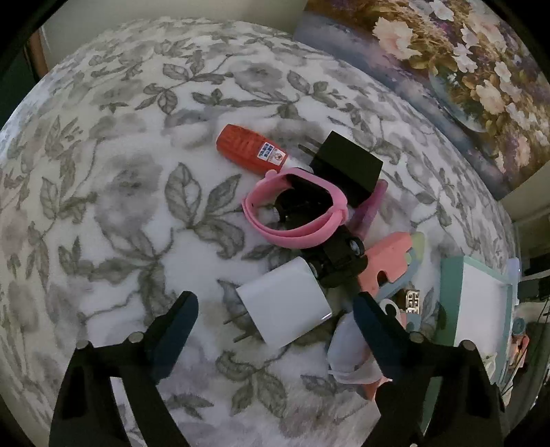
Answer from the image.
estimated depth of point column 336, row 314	13.9cm
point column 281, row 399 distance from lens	11.5cm
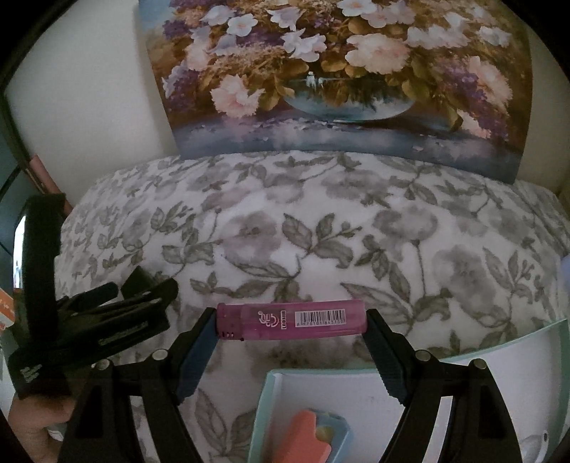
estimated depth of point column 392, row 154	25.3cm
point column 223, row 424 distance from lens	12.3cm
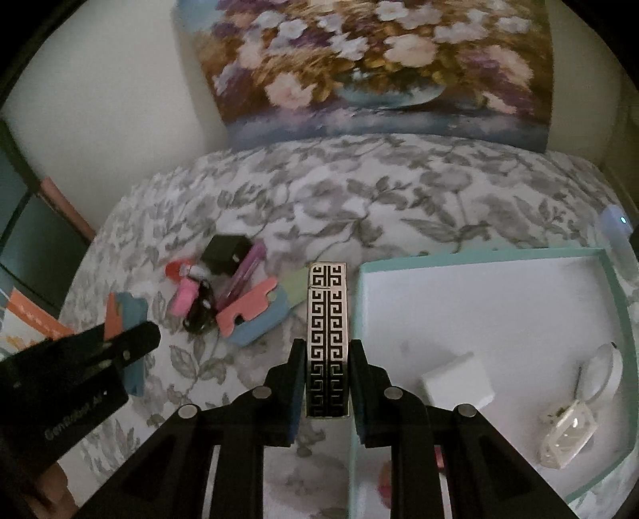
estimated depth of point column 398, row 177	27.4cm
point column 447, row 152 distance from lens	28.3cm
